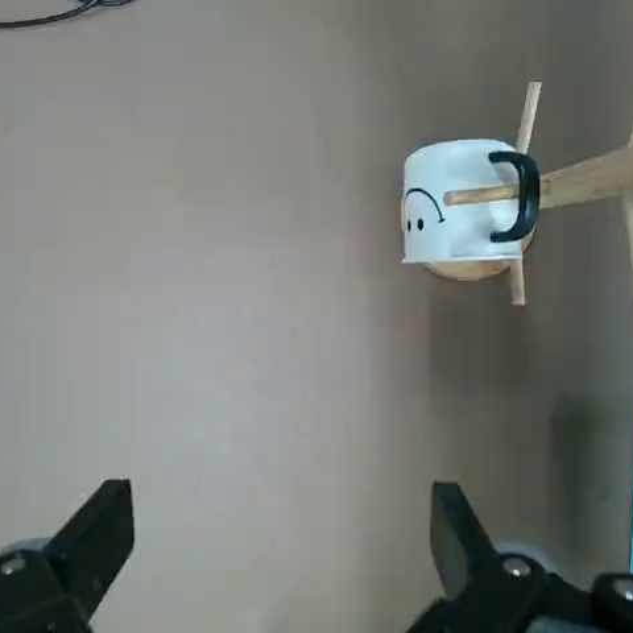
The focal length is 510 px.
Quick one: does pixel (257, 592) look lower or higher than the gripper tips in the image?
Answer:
Pixel (257, 592) is lower in the image.
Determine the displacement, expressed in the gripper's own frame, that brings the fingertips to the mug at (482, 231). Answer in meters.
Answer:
The gripper should go 0.12 meters right, 0.09 meters up and 0.20 meters forward.
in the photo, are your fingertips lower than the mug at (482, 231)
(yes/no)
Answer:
Yes.
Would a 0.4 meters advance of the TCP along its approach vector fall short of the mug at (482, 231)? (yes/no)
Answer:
no
